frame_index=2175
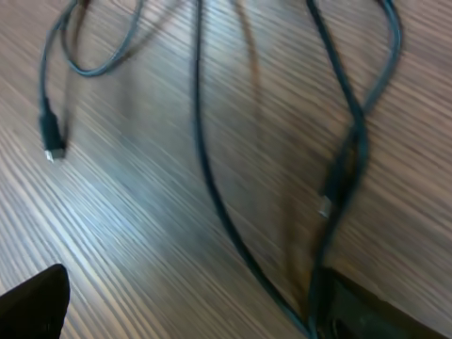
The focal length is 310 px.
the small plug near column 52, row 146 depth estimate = 7.5 in
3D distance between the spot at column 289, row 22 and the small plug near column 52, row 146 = 6.3 in
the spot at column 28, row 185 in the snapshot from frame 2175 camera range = 8.1 in
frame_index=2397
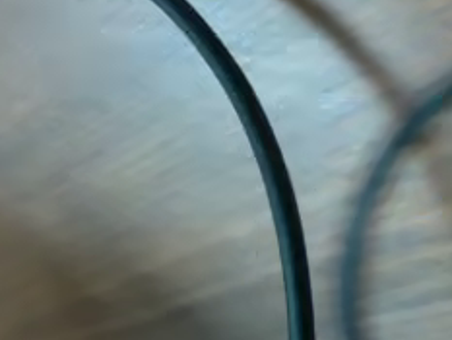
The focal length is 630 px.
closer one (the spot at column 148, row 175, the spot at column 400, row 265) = The spot at column 400, row 265
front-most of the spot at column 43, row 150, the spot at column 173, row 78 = The spot at column 173, row 78
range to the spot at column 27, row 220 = 7.2 in
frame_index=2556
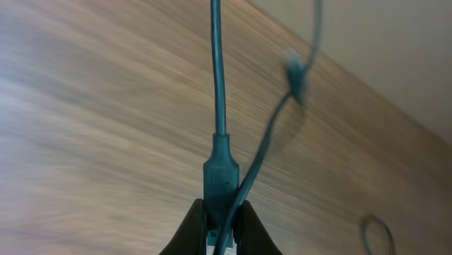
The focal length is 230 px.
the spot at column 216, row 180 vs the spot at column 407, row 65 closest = The spot at column 216, row 180
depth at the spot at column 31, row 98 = 7.0 in
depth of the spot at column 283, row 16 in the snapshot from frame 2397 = 4.5 in
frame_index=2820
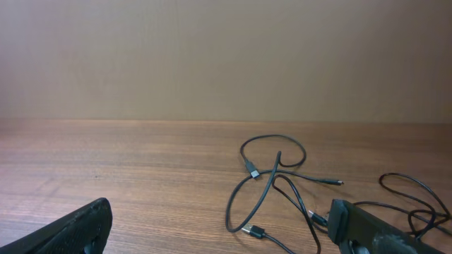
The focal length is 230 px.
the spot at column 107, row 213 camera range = 3.6 in
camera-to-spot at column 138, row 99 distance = 25.8 in
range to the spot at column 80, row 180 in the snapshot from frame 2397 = 6.5 in
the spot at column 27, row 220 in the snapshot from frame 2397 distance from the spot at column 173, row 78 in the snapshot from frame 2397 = 2.8 in
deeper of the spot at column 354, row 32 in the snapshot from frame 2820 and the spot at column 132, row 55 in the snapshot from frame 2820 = The spot at column 132, row 55 in the snapshot from frame 2820
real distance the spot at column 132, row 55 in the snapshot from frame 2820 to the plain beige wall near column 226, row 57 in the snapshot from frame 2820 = 9.8 in
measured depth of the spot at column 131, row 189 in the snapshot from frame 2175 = 6.9 in
